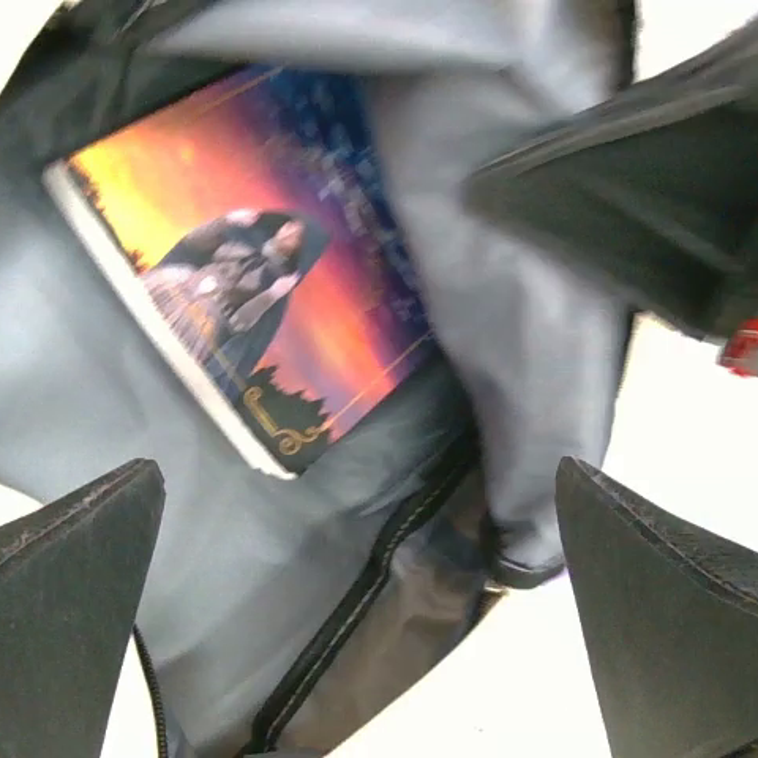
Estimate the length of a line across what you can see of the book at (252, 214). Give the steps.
Actual size ≈ 14.6 cm
Opposite edges: (179, 101), (375, 404)
Apparent size = √((375 − 179)² + (404 − 101)²) = 361 px
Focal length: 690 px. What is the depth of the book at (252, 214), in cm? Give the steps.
Distance = focal length × actual size ÷ apparent size = 690 × 14.6 ÷ 361 = 27.9 cm
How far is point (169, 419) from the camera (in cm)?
26.4
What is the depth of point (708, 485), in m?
0.499
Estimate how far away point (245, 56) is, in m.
0.234
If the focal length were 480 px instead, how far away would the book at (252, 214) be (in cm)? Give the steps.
Distance = focal length × actual size ÷ apparent size = 480 × 14.6 ÷ 361 = 19.4 cm
